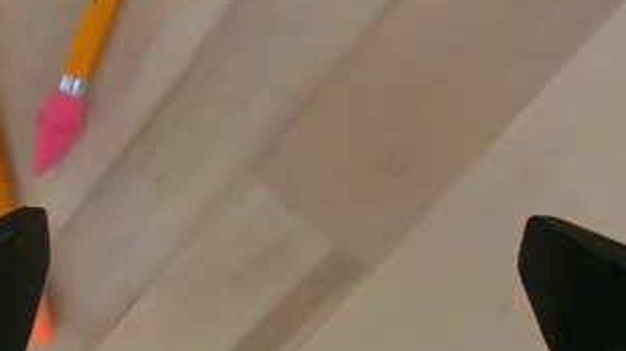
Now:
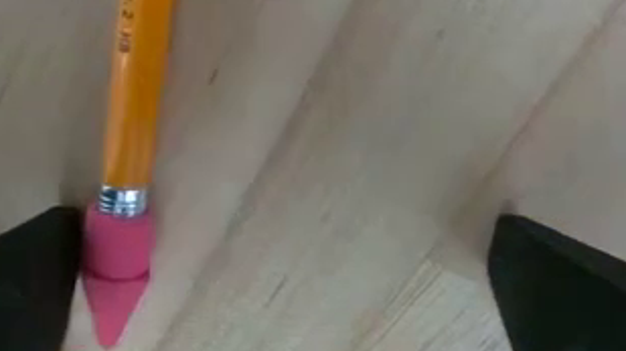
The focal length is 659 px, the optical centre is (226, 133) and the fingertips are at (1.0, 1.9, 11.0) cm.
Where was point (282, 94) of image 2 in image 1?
[178, 59]
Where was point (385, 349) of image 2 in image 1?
[215, 233]
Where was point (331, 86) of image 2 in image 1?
[204, 61]
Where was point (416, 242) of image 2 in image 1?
[243, 161]
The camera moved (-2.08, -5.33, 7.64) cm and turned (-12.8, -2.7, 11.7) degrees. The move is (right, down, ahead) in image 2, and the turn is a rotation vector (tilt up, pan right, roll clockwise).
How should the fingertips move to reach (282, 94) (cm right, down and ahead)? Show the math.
Match in image 1: (178, 59)
Lens distortion: small
With the camera's turn undone = (178, 59) rotated by (12.8, 2.7, -11.7) degrees = (177, -86)
Parallax in y = -86 − 94 = -180 px
Pixels from centre = -86 − 133 = -219 px
Depth = (focal length × move down − pixels from centre × move ahead) ÷ parallax = (659 × (-5.33) − (-219) × 7.64) ÷ (-180) = (-3512.47 − (-1673.16)) ÷ (-180) = -1839.31 ÷ (-180) = 10.2 cm
Right of the camera = (x − centre x) × depth ÷ focal length = (282 − 226) × 10.2 ÷ 659 = 0.9 cm
Down from the camera = (y − centre y) × depth ÷ focal length = (94 − 133) × 10.2 ÷ 659 = -0.6 cm
From the fingertips = (right, down, depth) − fingertips = (0.9, -0.6, 10.2) − (1.0, 1.9, 11.0) = (-0.1, -2.5, -0.8) cm
If I closed now, would that point be between the fingertips? no
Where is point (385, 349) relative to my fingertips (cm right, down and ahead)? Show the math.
Match in image 1: (215, 233)
Lens distortion: small
With the camera's turn undone = (215, 233) rotated by (12.8, 2.7, -11.7) degrees = (251, 83)
Parallax in y = 83 − 349 = -266 px
Pixels from centre = 83 − 133 = -50 px
Depth = (focal length × move down − pixels from centre × move ahead) ÷ parallax = (659 × (-5.33) − (-50) × 7.64) ÷ (-266) = (-3512.47 − (-382)) ÷ (-266) = -3130.47 ÷ (-266) = 11.8 cm
Right of the camera = (x − centre x) × depth ÷ focal length = (385 − 226) × 11.8 ÷ 659 = 2.8 cm
Down from the camera = (y − centre y) × depth ÷ focal length = (349 − 133) × 11.8 ÷ 659 = 3.9 cm
From the fingertips = (right, down, depth) − fingertips = (2.8, 3.9, 11.8) − (1.0, 1.9, 11.0) = (1.8, 2.0, 0.8) cm
If I closed now, would that point be between the fingertips? no
